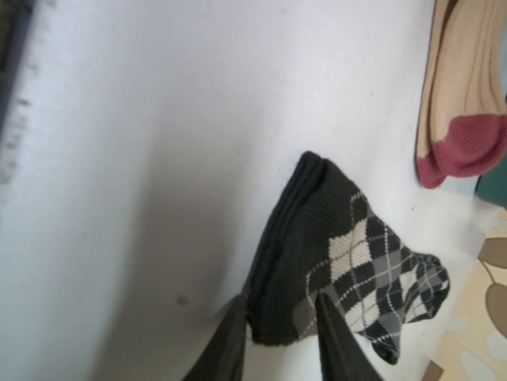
finger-to-plain black cuff @ (282, 306) gap (centimeters) = 0.8
